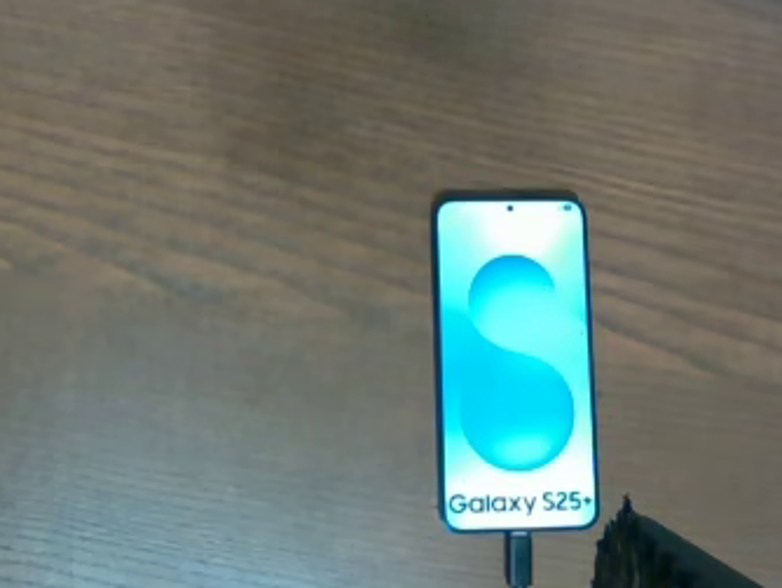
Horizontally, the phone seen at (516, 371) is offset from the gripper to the right.
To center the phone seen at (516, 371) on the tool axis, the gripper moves 11.0 cm to the right and 12.2 cm down.
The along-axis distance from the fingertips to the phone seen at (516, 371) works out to 23.6 cm.
